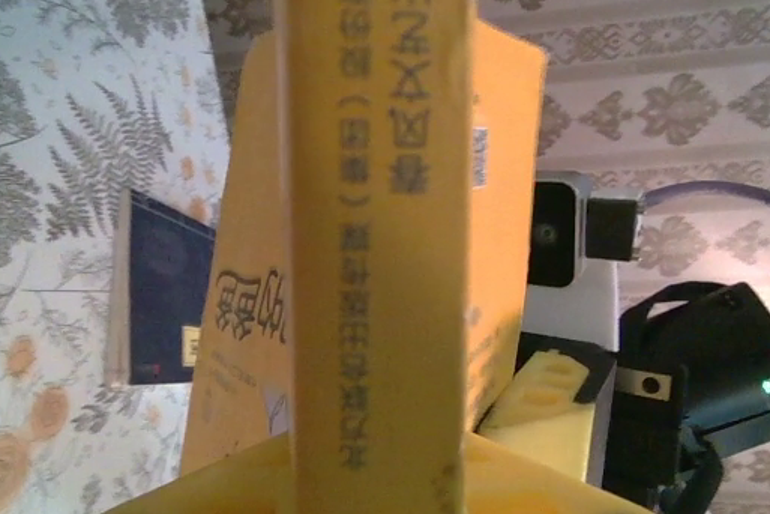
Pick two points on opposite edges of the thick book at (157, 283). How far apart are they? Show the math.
Physical span ≈ 13.0 cm
Opposite edges: (142, 384), (169, 207)
Span in pixels = √((169 − 142)² + (384 − 207)²) = 179 px
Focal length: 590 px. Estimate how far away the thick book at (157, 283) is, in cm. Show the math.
Depth = focal length × physical span / span in pixels = 590 × 13.0 / 179 = 42.8 cm
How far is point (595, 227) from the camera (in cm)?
21.5
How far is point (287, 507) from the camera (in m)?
0.066
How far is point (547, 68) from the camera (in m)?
0.565
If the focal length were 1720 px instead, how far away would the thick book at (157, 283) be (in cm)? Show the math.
Depth = focal length × physical span / span in pixels = 1720 × 13.0 / 179 = 124.9 cm
